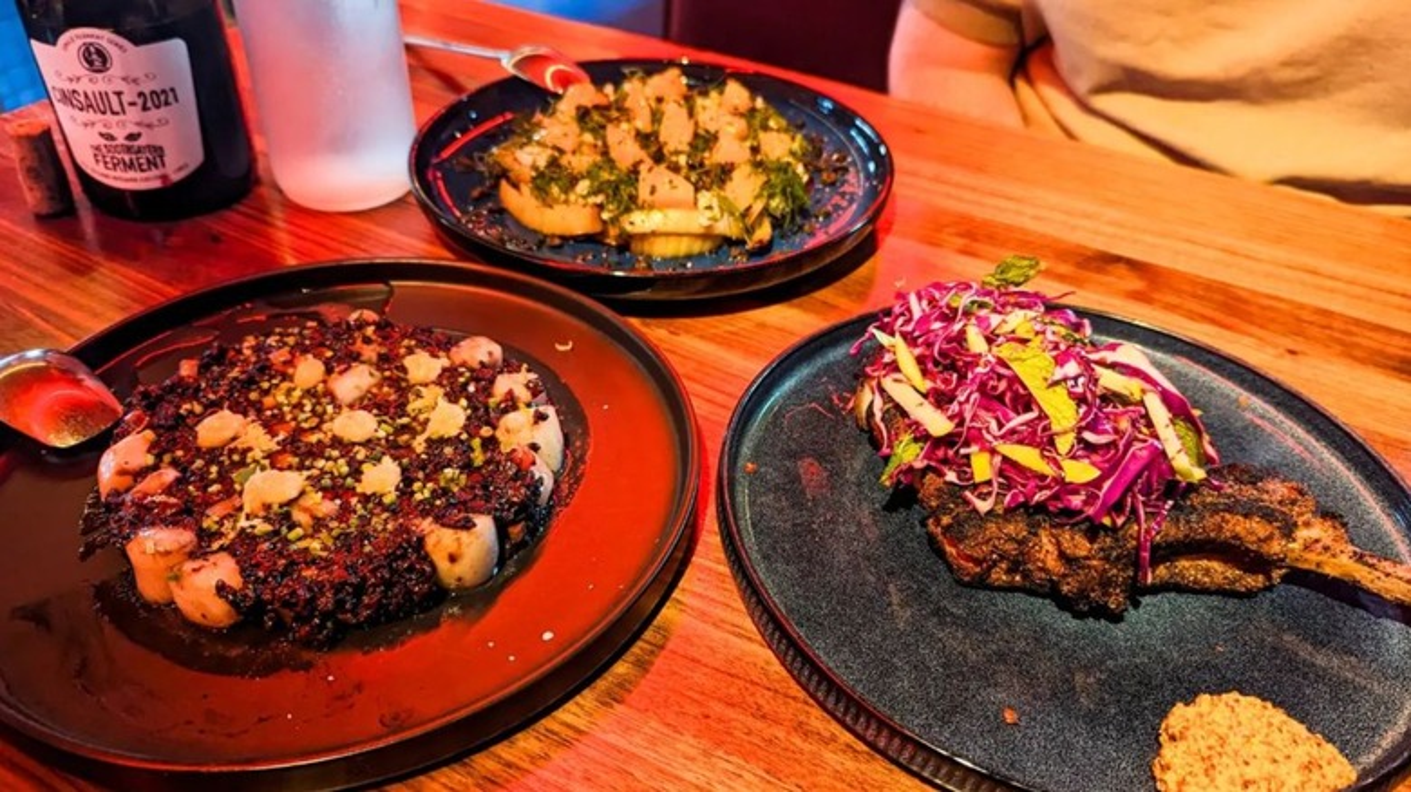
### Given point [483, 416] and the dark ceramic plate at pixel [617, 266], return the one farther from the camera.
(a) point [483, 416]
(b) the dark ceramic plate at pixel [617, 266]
(b)

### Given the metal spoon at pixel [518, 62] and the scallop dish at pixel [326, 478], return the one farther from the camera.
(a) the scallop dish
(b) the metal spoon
(b)

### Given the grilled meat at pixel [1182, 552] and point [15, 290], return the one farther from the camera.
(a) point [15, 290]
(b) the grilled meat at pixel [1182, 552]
(a)

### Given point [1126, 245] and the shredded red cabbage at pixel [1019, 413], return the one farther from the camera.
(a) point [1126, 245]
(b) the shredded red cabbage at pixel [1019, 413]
(a)

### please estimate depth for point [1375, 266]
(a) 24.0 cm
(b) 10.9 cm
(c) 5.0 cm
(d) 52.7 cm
(d)

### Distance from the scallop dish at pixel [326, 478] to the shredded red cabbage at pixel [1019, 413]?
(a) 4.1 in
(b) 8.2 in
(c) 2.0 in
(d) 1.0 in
(b)

